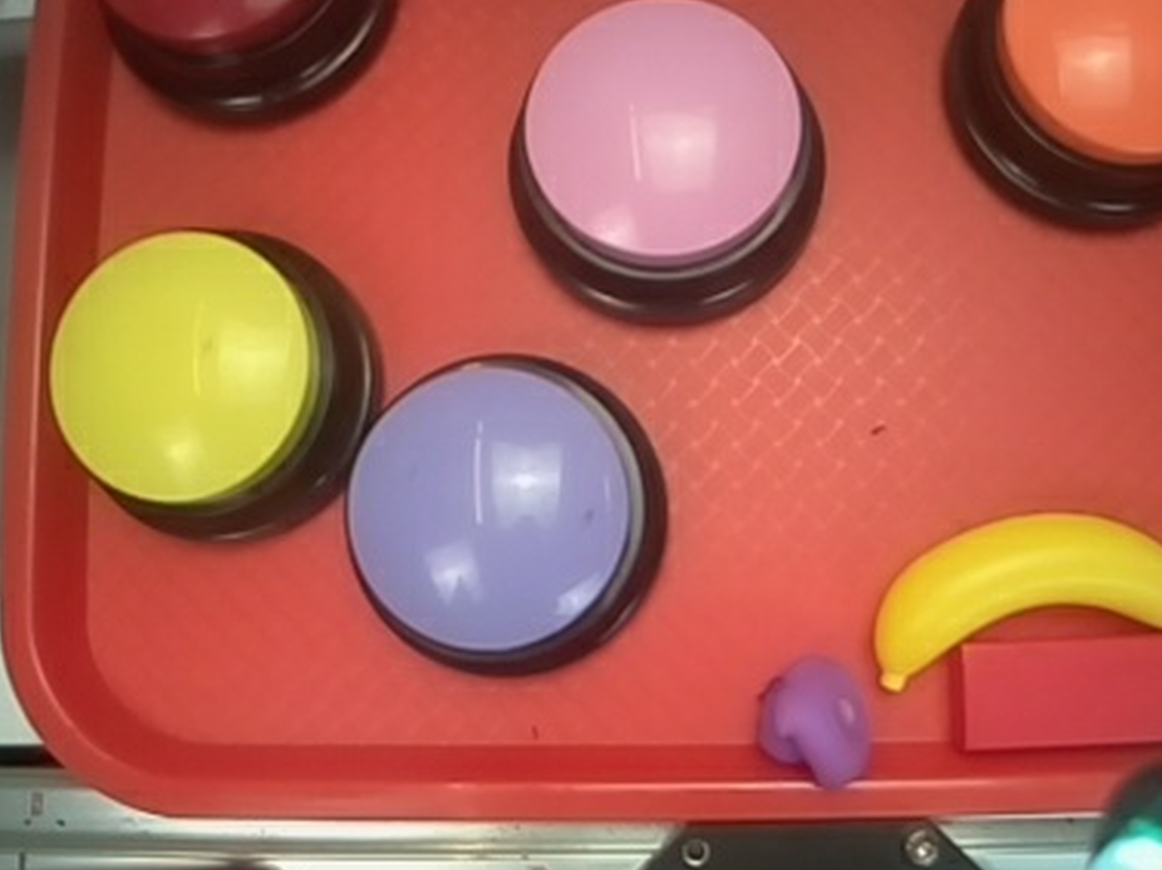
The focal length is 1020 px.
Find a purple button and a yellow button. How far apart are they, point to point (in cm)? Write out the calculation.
Purple button: pixel (502, 505), depth ≈ 23.9 cm
Yellow button: pixel (179, 367), depth ≈ 24.1 cm
Gap across the image ≈ 8.7 cm
Depth gap = 24.1 − 23.9 = 0.2 cm
Total distance = √(gap across the image² + depth gap²) = √(8.7² + 0.2²) = 8.7 cm
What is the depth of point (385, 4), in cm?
27.6
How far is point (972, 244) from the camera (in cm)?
28.0
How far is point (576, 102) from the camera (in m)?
0.247
